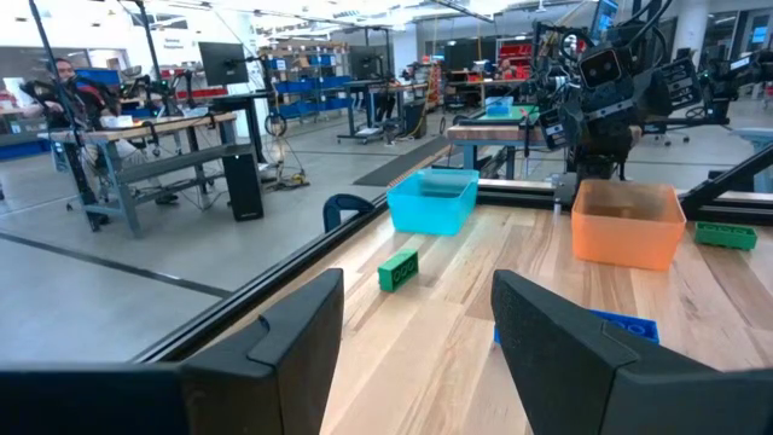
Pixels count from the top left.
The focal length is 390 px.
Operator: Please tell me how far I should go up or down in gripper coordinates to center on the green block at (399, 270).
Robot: Down 6.8 in
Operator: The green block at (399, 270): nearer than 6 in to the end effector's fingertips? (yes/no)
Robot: No
